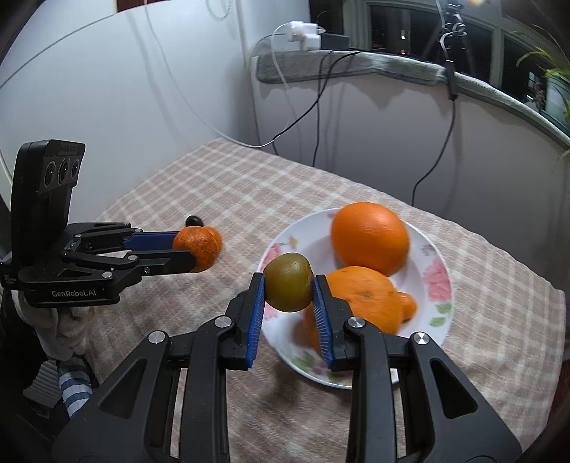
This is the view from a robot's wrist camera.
Of the spot at (x=186, y=109) and the green-brown kiwi-like fruit at (x=289, y=281), the shallower in depth is the green-brown kiwi-like fruit at (x=289, y=281).
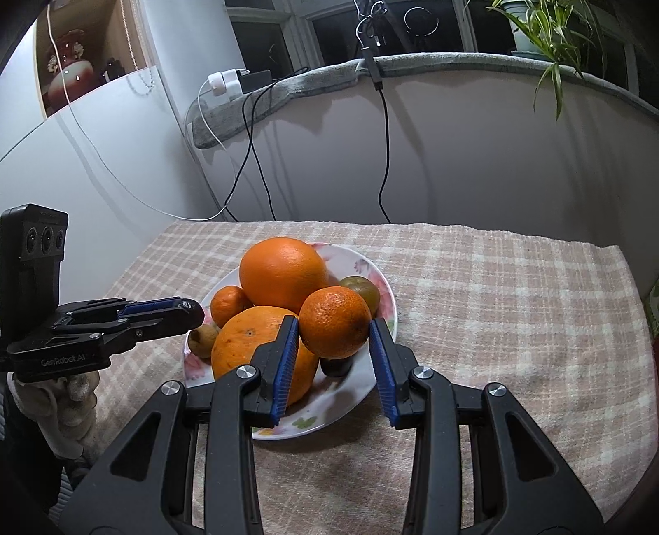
Of the floral plate at (x=363, y=264) and the white plug adapter at (x=225, y=82), the shallower in depth is the floral plate.
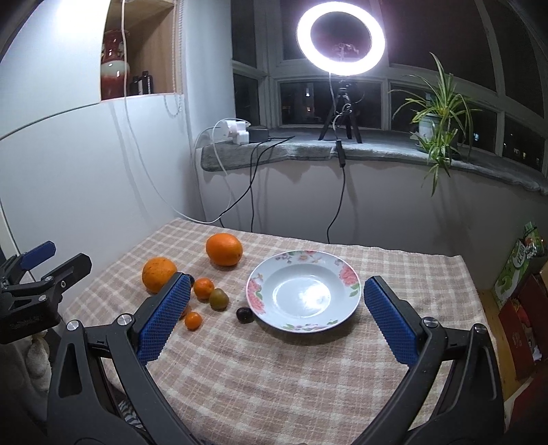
Of the checked cloth at (x=308, y=376) and the flowered plate at (x=346, y=274), the shallower in depth is the checked cloth.
